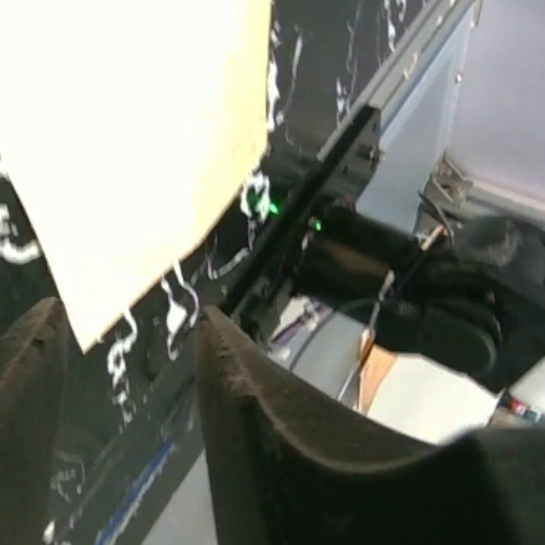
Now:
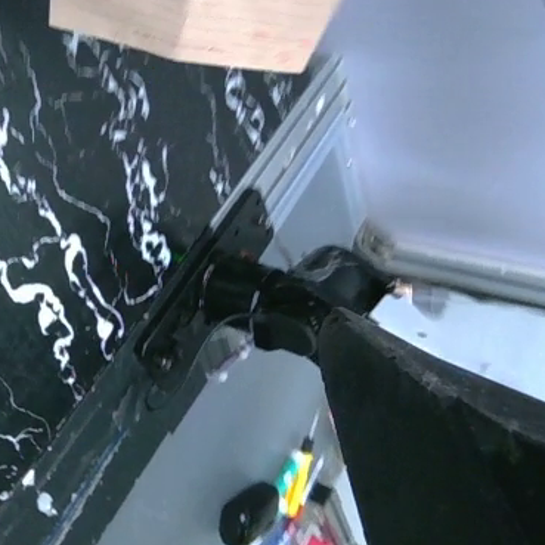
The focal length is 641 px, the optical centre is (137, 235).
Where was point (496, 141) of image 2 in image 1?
out of view
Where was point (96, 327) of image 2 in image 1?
[167, 317]
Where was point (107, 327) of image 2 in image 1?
[179, 314]
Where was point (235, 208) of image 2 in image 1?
[349, 135]
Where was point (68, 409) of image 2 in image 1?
[112, 436]
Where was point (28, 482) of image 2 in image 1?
[48, 538]
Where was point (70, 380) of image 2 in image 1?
[121, 397]
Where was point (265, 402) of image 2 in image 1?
[309, 370]
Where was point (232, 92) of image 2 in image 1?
out of view
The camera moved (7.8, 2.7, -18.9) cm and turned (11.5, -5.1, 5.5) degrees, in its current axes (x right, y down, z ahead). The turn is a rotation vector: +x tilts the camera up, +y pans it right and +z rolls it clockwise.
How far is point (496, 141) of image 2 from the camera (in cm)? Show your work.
Same point in image 1: out of view, so can't triangulate
Depth ≈ 63.3 cm
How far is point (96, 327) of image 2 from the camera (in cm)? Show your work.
Same point in image 1: (167, 317)
Lens distortion: small
Without the rotation = (167, 317) rotated by (-11.5, 5.1, -5.5) degrees = (242, 448)
Parallax in x = 242 - 96 = 146 px
Pixels from centre = 242 - 137 = 105 px
Depth = (focal length · move right - pixels from centre · move ahead) / parallax = (641 · 7.8 - 105 · (-18.9)) / 146 = (4999.8 - (-1984.5)) / 146 = 6984.3 / 146 = 47.8 cm
